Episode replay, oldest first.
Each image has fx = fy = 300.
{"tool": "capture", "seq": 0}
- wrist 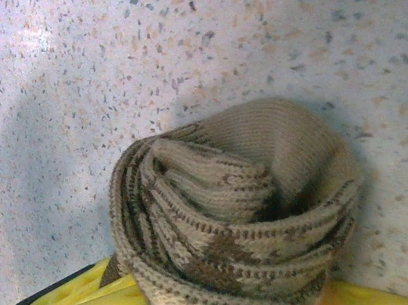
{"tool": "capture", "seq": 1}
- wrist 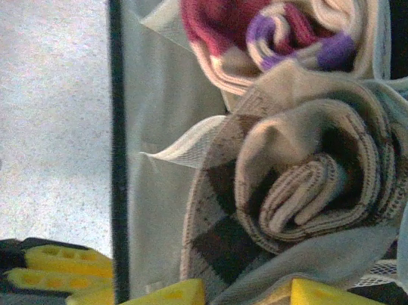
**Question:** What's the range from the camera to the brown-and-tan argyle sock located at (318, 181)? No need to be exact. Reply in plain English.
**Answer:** In camera coordinates, the brown-and-tan argyle sock located at (318, 181) has a depth of 11 cm.

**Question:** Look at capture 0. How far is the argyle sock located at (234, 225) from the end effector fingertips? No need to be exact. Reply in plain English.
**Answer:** Straight-line range from the fingertips to the argyle sock located at (234, 225): 4 cm.

